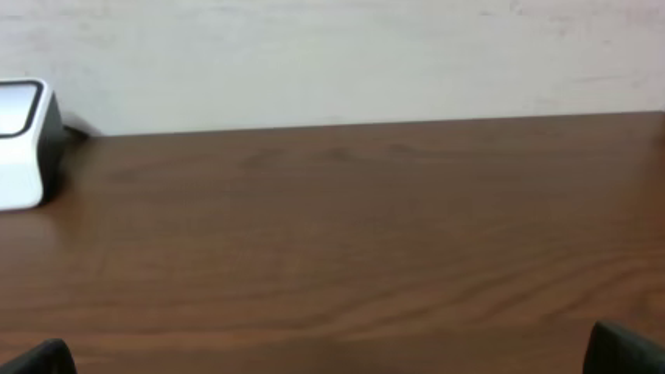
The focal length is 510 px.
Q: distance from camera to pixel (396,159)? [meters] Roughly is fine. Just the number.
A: 0.54
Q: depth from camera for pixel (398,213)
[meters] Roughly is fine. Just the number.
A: 0.45
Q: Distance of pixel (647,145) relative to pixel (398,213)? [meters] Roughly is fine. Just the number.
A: 0.34
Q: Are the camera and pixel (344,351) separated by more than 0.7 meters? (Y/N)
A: N.
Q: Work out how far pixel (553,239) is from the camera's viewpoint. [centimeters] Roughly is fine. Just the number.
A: 42
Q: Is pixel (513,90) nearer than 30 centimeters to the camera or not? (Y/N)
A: N.
